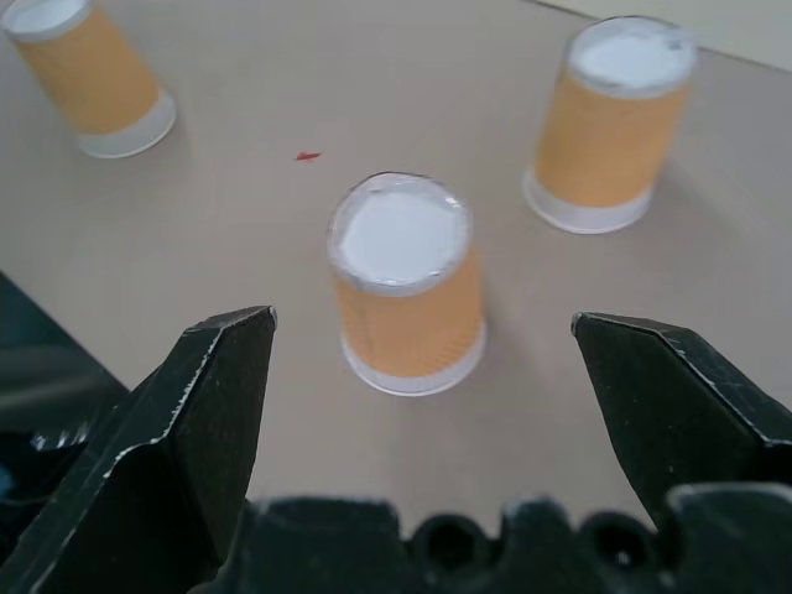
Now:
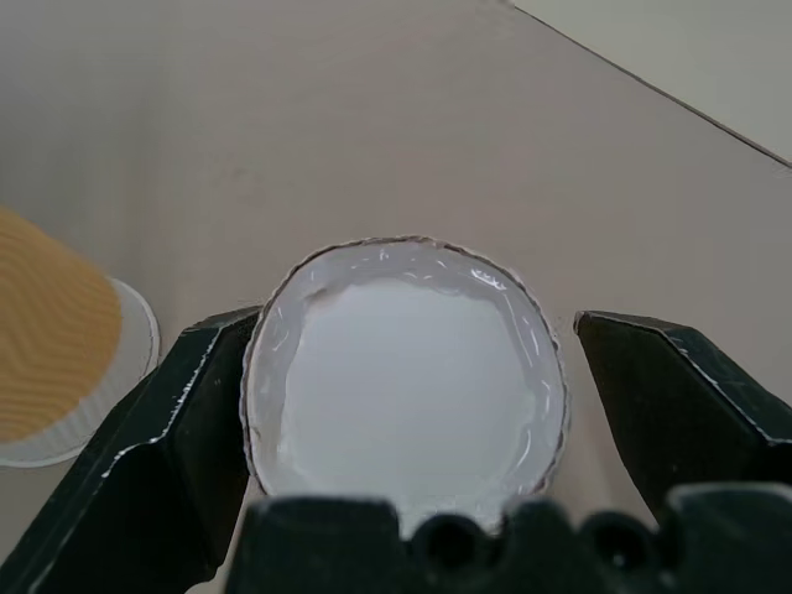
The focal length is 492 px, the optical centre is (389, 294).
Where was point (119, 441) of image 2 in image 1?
on the gripper
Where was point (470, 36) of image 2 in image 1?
out of view
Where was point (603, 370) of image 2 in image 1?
on the gripper
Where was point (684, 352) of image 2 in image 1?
on the gripper
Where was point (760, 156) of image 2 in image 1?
out of view
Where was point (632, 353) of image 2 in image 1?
on the gripper
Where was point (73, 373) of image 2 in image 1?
[138, 89]
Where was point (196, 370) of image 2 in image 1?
on the gripper
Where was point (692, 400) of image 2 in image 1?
on the gripper
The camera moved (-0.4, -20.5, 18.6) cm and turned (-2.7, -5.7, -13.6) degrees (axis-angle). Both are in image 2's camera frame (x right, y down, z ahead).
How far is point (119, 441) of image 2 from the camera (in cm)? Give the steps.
Same point in image 1: it moves with the camera, so can't triangulate
Depth by eye ≈ 5.8 cm
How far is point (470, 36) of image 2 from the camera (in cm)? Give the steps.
Same point in image 1: out of view, so can't triangulate
Depth by eye ≈ 25.4 cm
